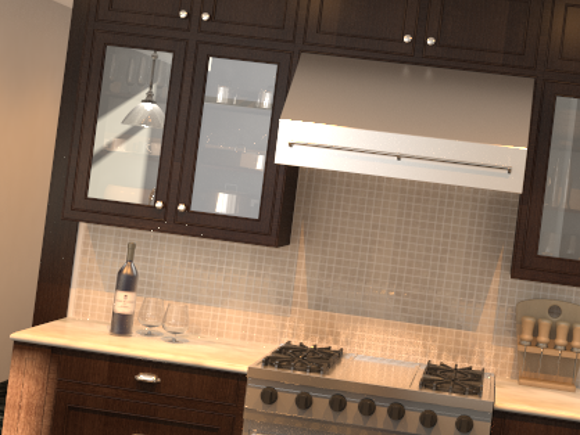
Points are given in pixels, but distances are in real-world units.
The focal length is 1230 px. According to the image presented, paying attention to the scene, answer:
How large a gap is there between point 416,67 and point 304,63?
0.45 metres

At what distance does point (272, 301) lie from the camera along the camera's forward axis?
17.1 ft

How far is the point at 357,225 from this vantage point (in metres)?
5.16

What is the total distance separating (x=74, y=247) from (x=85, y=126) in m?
0.60

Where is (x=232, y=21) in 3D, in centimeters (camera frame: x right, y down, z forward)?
(-23, -79, 494)

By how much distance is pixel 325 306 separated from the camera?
5.19m

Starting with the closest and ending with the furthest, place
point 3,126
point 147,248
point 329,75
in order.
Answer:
1. point 329,75
2. point 147,248
3. point 3,126

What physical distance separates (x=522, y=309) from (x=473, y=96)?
3.07ft

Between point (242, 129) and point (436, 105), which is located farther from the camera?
point (242, 129)

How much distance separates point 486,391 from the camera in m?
4.66

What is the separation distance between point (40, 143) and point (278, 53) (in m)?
3.93

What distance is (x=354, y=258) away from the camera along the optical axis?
16.9 feet

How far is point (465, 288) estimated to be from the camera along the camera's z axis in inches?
200

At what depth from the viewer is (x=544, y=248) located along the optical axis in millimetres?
4744

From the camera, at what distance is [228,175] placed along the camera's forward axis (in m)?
4.95

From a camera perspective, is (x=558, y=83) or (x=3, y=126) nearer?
(x=558, y=83)

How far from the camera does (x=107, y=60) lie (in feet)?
16.5

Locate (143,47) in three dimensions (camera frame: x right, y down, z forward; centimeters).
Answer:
(-59, -69, 499)

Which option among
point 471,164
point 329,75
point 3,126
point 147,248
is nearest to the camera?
point 471,164

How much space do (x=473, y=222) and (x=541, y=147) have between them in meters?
0.50

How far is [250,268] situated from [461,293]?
898mm

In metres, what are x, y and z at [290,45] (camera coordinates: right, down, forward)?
(0.00, -0.69, 4.89)

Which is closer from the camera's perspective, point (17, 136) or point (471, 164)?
point (471, 164)
